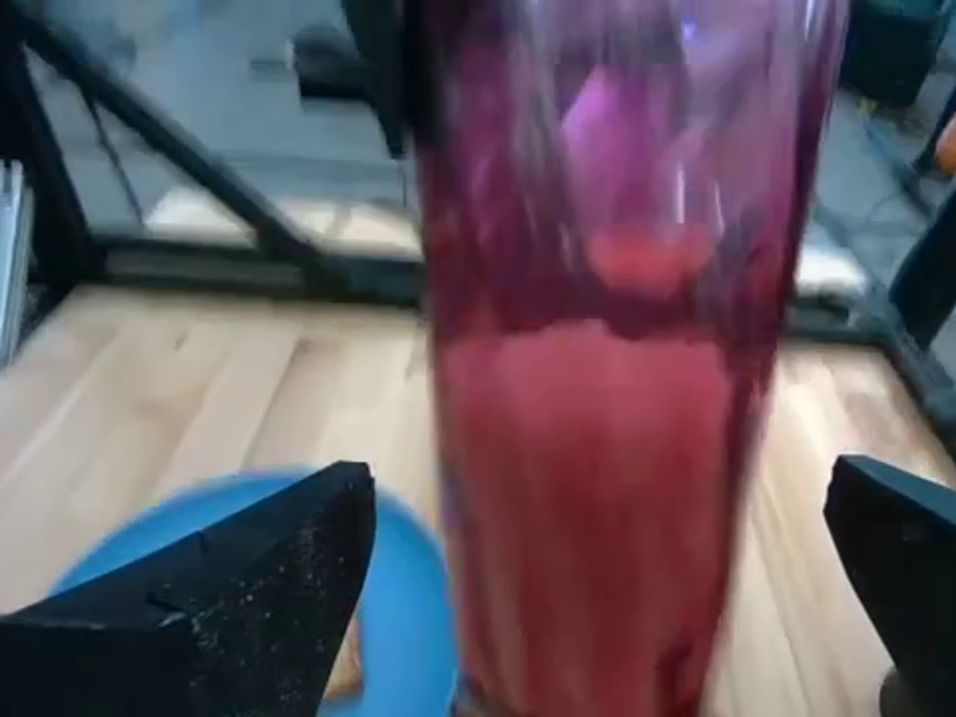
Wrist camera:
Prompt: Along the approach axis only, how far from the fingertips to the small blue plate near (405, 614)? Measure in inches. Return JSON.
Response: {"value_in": 6.6}

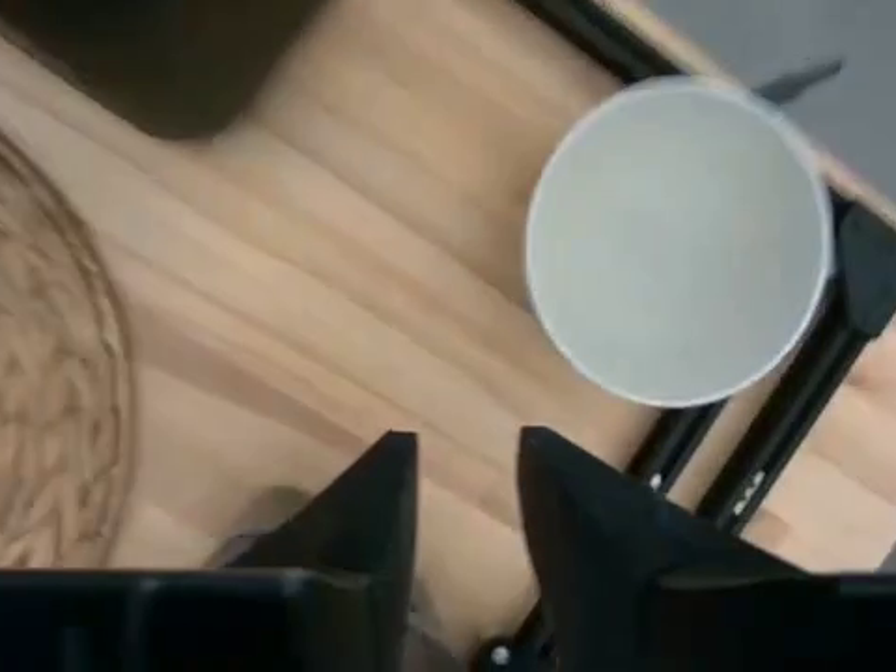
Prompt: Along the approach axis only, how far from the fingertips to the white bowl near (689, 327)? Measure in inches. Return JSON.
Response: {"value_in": 7.7}

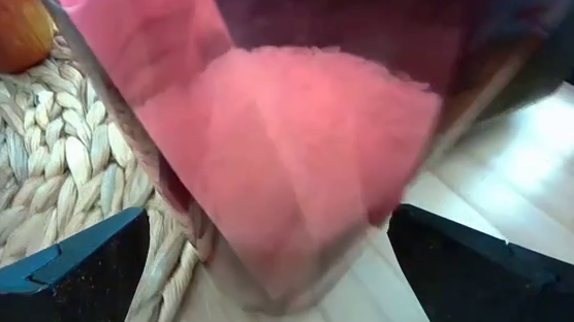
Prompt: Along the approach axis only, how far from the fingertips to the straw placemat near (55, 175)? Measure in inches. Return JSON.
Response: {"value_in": 2.6}

